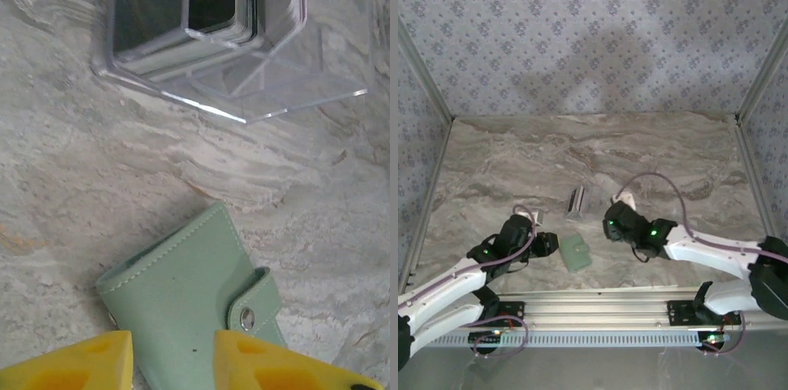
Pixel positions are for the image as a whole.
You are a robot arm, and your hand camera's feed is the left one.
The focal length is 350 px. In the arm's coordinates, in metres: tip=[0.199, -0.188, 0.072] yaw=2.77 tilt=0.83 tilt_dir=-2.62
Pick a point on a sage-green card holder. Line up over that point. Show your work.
Sage-green card holder: pixel (185, 297)
Going straight down, the gripper lands at: (87, 324)
Gap right in the image ≈ 0.036 m
Gap up in the image ≈ 0.011 m
Image right, in the arm's axes = (cos(yaw), sin(yaw)) = (cos(2.77), sin(2.77)) = (-0.932, 0.363)
Image up, in the arm's axes = (-sin(yaw), cos(yaw)) = (-0.363, -0.932)
Move = gap right * image right + gap up * image up = 0.036 * (-0.932, 0.363) + 0.011 * (-0.363, -0.932) = (-0.038, 0.003) m
Goal = tip + move = (0.199, -0.188) + (-0.038, 0.003) = (0.161, -0.185) m
Distance to move = sqrt((-0.038)^2 + 0.003^2) = 0.038 m
Lined up before the move (within 0.02 m)? 0.038 >= 0.02, so no
